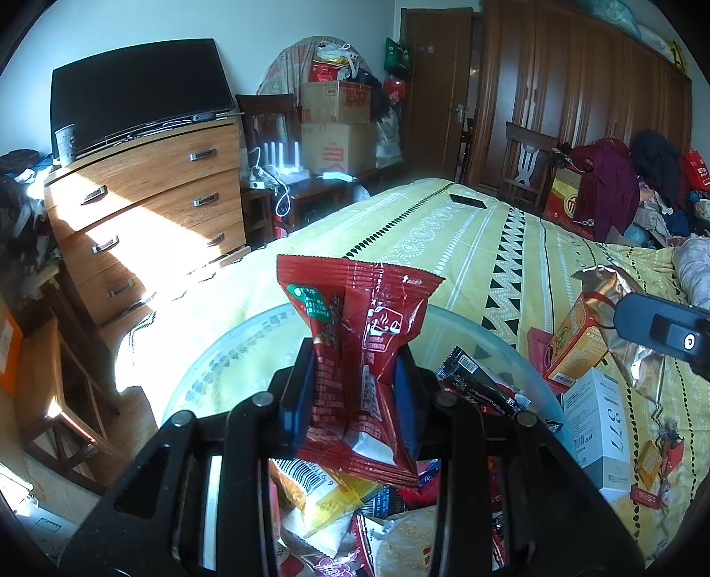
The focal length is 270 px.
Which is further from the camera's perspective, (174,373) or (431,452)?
(174,373)

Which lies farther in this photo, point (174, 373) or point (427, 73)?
point (427, 73)

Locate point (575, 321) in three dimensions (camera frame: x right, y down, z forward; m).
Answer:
(0.341, 0.059, 0.304)

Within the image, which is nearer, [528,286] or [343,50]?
[528,286]

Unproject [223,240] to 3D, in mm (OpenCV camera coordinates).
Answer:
(-542, -179, 1063)

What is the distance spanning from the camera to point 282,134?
1.43 meters

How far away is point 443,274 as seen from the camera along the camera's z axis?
22.02 inches

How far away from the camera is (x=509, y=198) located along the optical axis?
167.9 cm

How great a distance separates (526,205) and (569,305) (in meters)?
1.40

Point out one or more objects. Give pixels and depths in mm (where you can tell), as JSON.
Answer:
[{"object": "gold foil bag", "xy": [639, 364]}, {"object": "yellow patterned cover", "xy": [479, 249], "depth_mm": 681}, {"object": "clear glass bowl", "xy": [240, 351]}, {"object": "orange box", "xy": [577, 342], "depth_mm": 284}, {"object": "white box", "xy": [595, 426]}, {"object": "wooden dresser", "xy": [147, 209], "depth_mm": 706}]

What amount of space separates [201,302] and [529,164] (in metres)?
2.07

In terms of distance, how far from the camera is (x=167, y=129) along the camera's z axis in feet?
2.14

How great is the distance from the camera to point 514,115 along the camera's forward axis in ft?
4.73

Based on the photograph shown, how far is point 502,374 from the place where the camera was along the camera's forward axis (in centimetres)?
24.1

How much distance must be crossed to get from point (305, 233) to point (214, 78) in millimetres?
997

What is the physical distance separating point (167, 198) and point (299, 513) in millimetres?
977

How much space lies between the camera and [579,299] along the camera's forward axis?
312 millimetres

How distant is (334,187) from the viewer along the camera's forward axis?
143.5 cm
